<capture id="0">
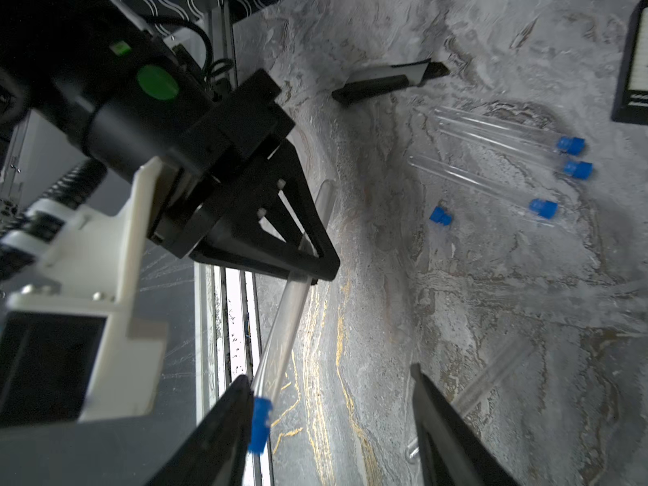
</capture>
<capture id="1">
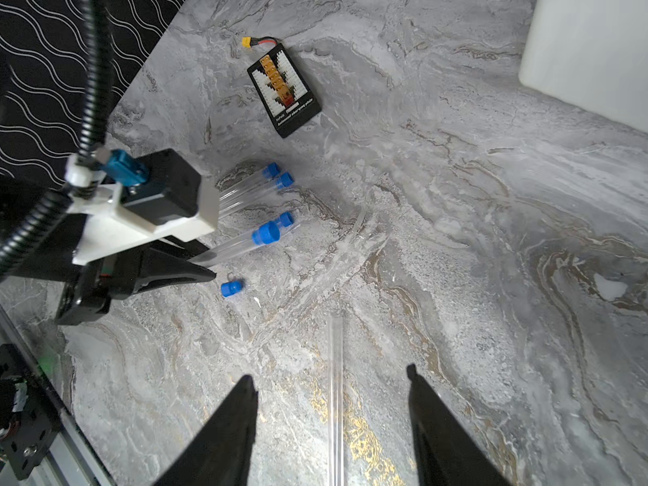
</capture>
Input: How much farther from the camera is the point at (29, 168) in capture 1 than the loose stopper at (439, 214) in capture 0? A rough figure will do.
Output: 27 centimetres
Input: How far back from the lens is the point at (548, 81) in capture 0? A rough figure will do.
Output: 31 centimetres
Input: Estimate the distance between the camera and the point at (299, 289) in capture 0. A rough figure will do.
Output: 16 centimetres
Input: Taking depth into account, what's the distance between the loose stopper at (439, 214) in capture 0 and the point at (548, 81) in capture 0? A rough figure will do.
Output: 20 centimetres
